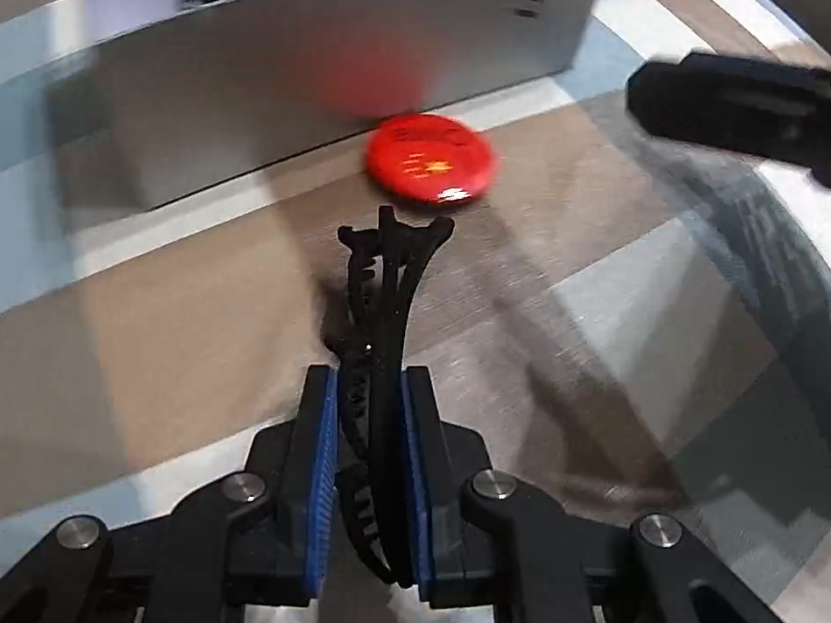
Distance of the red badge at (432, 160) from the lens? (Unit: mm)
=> 169 millimetres.
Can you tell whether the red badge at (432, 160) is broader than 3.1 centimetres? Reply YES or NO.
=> YES.
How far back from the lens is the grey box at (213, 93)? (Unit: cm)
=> 13.9 centimetres.
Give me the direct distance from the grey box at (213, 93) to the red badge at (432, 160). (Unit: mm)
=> 71 millimetres.
